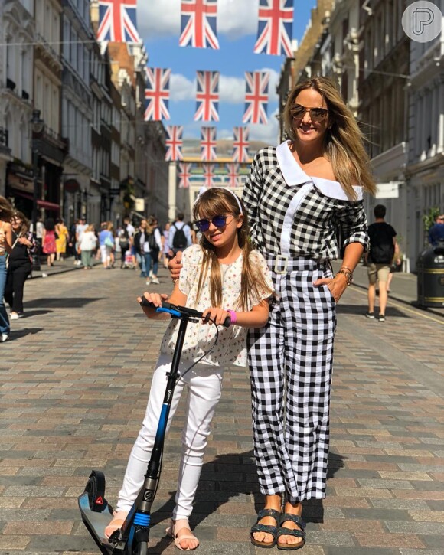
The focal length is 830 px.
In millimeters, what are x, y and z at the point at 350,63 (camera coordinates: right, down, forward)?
(7332, -12212, 47344)

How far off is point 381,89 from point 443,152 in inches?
504

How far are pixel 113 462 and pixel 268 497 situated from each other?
1.33 metres

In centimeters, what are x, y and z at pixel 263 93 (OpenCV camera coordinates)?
(153, -677, 3041)

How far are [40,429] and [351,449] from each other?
1989 mm

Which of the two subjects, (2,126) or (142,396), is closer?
(142,396)

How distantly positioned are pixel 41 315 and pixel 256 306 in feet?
33.3

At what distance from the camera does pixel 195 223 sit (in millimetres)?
3361

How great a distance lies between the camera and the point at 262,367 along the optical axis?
344 cm

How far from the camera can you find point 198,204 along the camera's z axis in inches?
130

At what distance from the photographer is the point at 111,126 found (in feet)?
214

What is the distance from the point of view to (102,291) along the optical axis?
1842 cm

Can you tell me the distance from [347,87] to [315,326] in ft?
157

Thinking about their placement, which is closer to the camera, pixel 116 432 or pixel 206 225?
pixel 206 225

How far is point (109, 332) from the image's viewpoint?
35.2ft

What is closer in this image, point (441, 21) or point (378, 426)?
point (378, 426)

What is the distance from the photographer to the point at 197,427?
10.9ft

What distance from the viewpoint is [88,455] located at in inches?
186

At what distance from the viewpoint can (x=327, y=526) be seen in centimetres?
367

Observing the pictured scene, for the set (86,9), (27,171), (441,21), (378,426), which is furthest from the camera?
(86,9)

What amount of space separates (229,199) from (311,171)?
40cm

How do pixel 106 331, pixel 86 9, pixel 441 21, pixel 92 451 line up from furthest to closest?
1. pixel 86 9
2. pixel 441 21
3. pixel 106 331
4. pixel 92 451

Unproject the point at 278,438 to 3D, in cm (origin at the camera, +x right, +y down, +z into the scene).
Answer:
(24, 68, 348)
